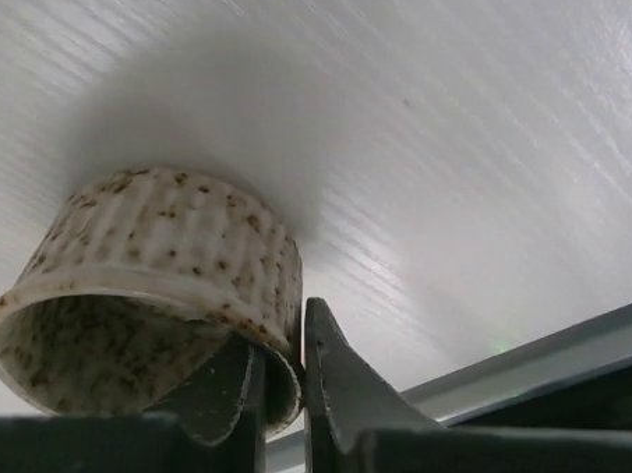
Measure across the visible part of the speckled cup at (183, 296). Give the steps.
Actual span ≈ 5.9 cm
Edges: (16, 282), (300, 306)
Span in the image = √((300 − 16)² + (306 − 282)²) = 285 px
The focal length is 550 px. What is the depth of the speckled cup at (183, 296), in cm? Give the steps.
Distance = focal length × actual span / span in the image = 550 × 5.9 / 285 = 11.4 cm
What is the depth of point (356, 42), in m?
0.107
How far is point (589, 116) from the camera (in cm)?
12.0
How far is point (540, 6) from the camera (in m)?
0.101
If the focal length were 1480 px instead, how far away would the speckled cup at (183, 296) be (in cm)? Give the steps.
Distance = focal length × actual span / span in the image = 1480 × 5.9 / 285 = 30.6 cm
